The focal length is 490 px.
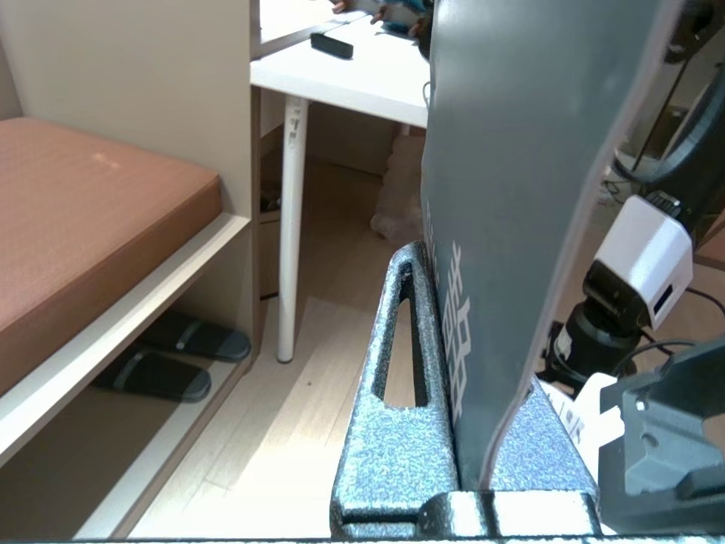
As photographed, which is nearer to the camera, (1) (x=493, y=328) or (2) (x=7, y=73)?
(1) (x=493, y=328)

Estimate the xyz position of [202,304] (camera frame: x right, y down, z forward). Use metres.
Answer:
(-0.367, 0.075, 1.143)

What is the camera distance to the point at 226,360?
3.649 ft

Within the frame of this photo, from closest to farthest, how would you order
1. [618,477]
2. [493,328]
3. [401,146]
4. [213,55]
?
[493,328]
[618,477]
[213,55]
[401,146]

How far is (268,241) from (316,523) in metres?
0.679

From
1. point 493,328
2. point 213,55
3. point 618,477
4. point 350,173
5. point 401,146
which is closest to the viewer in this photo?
point 493,328

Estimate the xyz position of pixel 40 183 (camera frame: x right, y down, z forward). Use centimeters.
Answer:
(-50.7, -14.0, 79.6)

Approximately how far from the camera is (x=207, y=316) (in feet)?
3.813

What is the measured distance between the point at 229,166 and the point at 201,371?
436 millimetres

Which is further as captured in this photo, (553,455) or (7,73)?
(7,73)

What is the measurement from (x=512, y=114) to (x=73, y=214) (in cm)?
81.2

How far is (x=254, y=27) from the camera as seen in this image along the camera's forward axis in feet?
2.568

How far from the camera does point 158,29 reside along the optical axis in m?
0.808

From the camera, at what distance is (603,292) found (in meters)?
0.514

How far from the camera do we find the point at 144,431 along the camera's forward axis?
3.162 feet

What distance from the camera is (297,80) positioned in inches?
31.05

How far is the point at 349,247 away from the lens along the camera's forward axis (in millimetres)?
1664

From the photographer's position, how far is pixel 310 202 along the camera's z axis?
1843 millimetres

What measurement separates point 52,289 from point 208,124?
401mm

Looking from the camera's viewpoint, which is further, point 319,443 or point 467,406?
point 319,443

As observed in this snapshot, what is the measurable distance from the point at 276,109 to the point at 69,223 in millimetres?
388

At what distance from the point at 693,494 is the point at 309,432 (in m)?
0.968

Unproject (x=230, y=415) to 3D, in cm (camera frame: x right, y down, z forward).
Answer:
(-28.9, 31.6, 108.7)
